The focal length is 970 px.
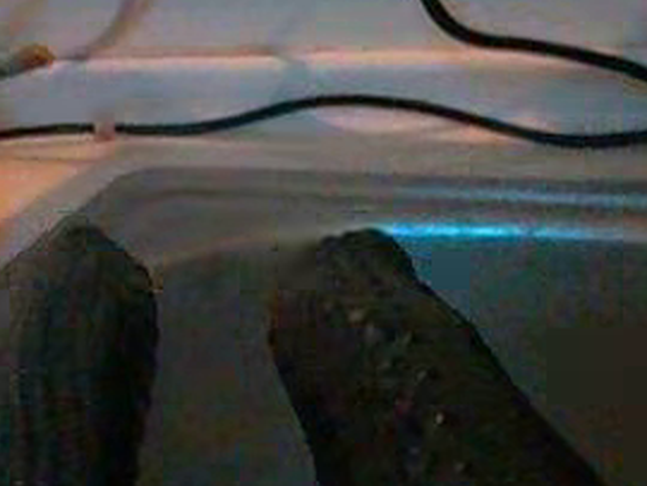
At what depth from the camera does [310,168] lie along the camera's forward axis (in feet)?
1.324

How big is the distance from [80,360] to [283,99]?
1.238ft

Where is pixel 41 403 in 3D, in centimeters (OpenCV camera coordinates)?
(-2.1, 1.2, 6.8)

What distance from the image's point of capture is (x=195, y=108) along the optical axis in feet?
1.493

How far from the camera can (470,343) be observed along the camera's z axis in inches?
3.20

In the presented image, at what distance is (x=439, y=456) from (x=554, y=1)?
0.352m

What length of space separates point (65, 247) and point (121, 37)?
37.6cm

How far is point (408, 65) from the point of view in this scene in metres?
0.421

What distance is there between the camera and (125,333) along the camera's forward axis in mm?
83

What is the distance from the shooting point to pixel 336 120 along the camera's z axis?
1.441ft

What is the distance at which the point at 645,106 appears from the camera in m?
0.398

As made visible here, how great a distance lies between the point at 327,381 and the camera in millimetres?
83

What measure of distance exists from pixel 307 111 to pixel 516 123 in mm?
92

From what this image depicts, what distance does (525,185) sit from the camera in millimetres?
374

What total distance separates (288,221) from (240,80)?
0.109 metres

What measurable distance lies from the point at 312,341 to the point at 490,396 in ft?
0.062

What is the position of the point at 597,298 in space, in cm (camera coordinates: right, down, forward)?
(9.2, 1.8, 34.7)

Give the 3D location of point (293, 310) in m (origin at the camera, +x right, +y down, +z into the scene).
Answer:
(-0.003, 0.006, 0.094)
